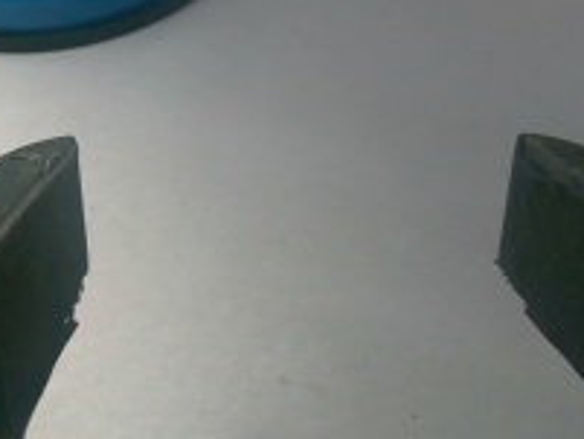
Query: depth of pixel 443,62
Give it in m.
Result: ~0.185 m
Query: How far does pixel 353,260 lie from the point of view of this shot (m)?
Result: ~0.152 m
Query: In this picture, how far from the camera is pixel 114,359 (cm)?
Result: ~13.9 cm
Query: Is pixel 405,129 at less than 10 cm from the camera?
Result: no
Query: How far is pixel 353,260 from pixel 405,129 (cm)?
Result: ~4.3 cm
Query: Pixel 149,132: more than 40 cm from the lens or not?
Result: no
